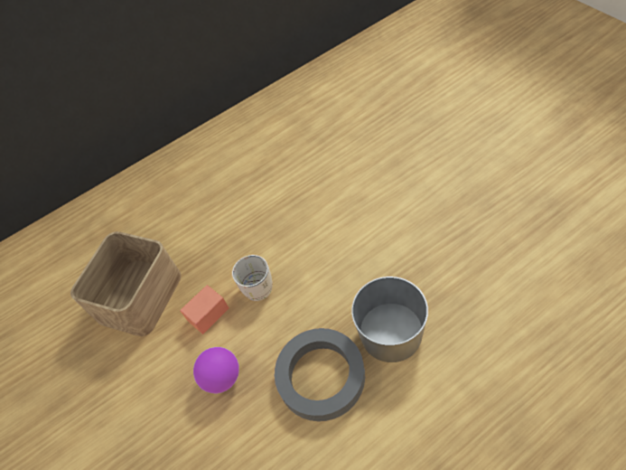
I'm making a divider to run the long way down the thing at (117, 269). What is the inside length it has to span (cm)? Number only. 11
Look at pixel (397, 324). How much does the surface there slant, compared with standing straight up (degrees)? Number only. 90
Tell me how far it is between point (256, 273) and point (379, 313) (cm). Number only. 19
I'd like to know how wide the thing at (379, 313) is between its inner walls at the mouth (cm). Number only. 9
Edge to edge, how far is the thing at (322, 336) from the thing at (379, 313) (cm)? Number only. 1
